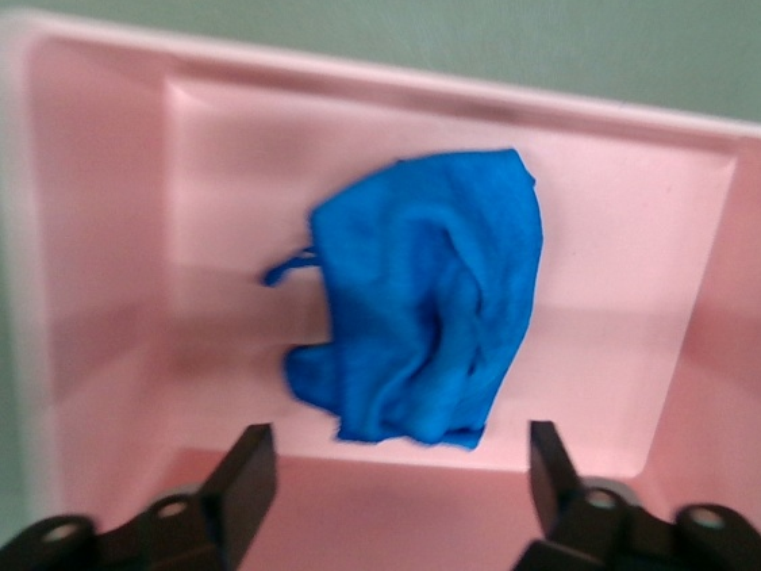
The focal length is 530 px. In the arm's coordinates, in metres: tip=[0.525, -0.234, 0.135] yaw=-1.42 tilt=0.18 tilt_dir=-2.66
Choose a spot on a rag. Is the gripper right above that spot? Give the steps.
Rag: pixel (425, 295)
Going straight down, the gripper lands at: (400, 307)
Error right in the picture ~ 0.013 m
Error up in the picture ~ 0.006 m
Picture right, in the arm's axes = (cos(yaw), sin(yaw)) = (cos(-1.42), sin(-1.42)) = (0.150, -0.989)
Picture up, in the arm's axes = (-sin(yaw), cos(yaw)) = (0.989, 0.150)
Move = error right * picture right + error up * picture up = 0.013 * (0.150, -0.989) + 0.006 * (0.989, 0.150) = (0.008, -0.012) m
Target = tip + move = (0.525, -0.234) + (0.008, -0.012) = (0.533, -0.246) m
Distance to move = sqrt(0.008**2 + (-0.012)**2) = 0.014 m
Lined up (within 0.02 m)? 0.014 < 0.02, so yes
